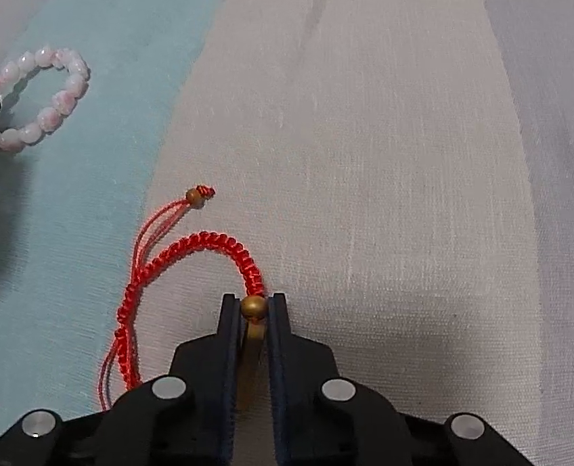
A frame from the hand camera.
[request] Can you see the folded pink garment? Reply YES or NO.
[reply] NO.
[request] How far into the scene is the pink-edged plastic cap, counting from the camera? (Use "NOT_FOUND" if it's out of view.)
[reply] NOT_FOUND
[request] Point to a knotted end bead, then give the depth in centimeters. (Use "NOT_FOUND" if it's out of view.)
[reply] (197, 195), 15.4 centimeters
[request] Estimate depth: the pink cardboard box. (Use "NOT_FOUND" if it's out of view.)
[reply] NOT_FOUND
